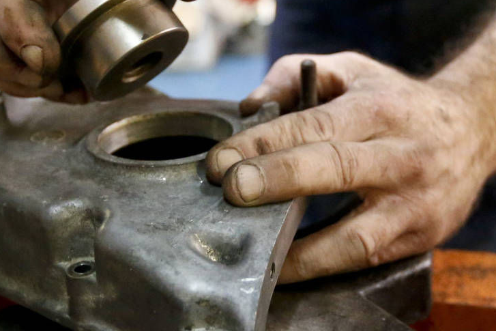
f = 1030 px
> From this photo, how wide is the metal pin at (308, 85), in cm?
around 0.8 cm
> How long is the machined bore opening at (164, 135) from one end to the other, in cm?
around 6.8 cm
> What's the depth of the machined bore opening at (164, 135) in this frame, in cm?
around 52.3 cm
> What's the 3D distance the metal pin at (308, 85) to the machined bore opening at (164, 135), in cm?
around 7.7 cm
